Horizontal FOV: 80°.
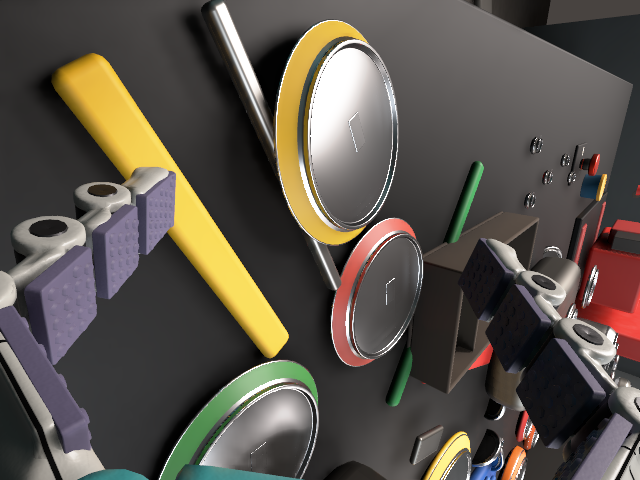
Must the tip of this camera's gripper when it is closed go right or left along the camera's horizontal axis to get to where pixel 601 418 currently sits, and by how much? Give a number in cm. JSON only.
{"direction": "right", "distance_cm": 6.3}

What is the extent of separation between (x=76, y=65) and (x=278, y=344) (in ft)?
0.686

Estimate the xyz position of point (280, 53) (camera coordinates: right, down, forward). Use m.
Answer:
(-0.025, -0.118, 0.243)

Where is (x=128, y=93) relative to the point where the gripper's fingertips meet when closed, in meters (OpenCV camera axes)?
(-0.089, -0.062, 0.024)

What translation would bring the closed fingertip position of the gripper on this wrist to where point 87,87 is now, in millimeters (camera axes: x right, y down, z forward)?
(-99, -59, 9)

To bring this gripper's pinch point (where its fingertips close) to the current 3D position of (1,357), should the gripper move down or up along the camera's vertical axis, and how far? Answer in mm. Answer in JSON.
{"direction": "down", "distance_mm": 23}

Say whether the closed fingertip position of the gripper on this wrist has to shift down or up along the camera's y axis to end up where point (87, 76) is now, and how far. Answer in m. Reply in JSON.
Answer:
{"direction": "up", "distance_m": 0.064}

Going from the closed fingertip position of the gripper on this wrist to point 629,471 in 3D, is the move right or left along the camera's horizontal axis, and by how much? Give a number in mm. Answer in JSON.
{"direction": "right", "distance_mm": 59}

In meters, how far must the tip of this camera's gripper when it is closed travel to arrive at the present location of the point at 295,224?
0.140

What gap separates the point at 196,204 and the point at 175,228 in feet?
0.056

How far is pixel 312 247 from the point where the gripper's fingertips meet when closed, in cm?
14.2

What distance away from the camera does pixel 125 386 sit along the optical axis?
8.45 inches

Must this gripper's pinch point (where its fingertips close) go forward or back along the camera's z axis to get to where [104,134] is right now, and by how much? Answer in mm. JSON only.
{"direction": "forward", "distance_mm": 19}

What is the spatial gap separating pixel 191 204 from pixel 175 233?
18 millimetres

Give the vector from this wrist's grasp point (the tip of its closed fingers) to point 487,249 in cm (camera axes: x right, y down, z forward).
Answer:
(5.9, 0.7, -0.8)

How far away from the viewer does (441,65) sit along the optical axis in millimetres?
399

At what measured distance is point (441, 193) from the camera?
1.539 feet

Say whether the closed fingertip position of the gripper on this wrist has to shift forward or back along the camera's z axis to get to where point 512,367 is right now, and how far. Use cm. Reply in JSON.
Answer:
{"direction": "back", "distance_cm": 3.2}

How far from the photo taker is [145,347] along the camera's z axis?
0.717ft

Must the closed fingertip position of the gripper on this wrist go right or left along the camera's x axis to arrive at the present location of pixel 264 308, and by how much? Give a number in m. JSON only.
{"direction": "left", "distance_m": 0.041}
